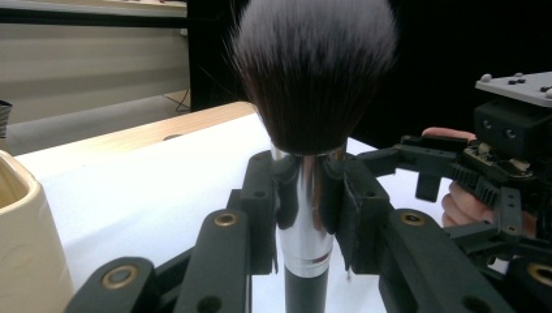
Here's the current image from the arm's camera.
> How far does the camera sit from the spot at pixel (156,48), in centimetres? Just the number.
154.5
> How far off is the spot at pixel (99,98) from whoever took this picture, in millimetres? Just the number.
1415
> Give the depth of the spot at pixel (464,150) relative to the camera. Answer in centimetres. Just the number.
22.3
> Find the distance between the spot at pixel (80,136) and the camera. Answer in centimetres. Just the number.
150.3
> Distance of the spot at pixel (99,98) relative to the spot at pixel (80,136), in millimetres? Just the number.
260
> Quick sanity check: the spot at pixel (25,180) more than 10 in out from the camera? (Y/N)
N
